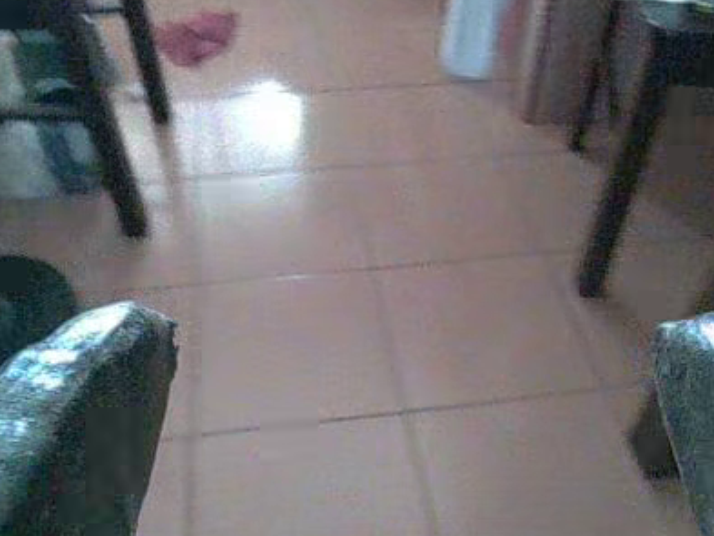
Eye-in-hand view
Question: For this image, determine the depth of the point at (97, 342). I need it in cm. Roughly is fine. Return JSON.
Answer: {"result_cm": 8}

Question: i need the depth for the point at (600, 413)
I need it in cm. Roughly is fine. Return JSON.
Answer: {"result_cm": 96}

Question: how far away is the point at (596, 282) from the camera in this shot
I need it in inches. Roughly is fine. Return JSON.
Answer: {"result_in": 42}

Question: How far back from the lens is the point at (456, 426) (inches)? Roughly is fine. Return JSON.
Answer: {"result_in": 37}

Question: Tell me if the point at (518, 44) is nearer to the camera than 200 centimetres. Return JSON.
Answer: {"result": true}

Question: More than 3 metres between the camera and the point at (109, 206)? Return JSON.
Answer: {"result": false}

